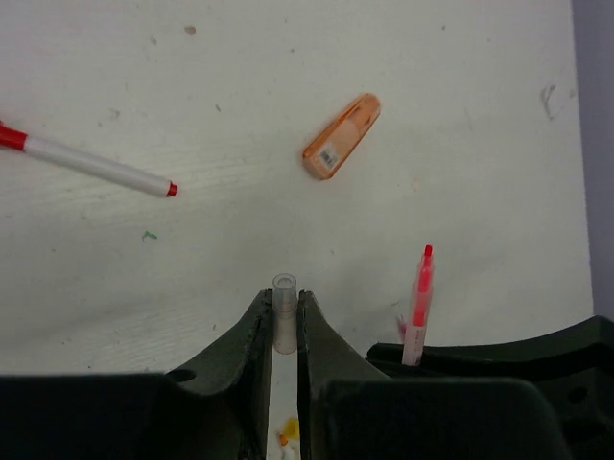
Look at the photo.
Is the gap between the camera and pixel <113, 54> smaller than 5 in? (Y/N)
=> N
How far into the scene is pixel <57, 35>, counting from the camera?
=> About 7.3 in
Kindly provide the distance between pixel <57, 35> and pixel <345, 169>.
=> About 7.6 in
